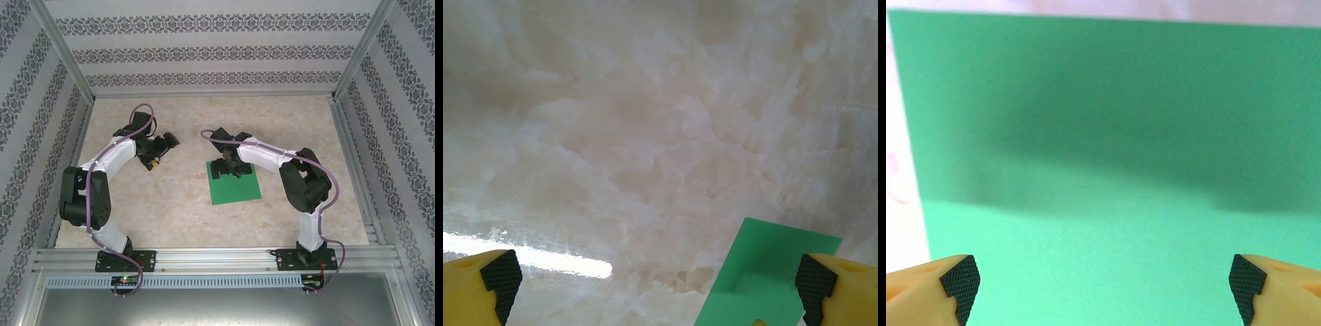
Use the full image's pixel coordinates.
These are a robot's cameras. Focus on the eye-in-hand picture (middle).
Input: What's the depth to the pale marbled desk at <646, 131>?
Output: 17.0 centimeters.
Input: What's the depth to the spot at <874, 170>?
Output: 33.0 centimeters.
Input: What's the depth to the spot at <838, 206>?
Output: 31.7 centimeters.
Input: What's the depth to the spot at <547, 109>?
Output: 14.0 centimeters.
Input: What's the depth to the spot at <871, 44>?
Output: 24.9 centimeters.
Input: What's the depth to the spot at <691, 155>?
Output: 19.3 centimeters.
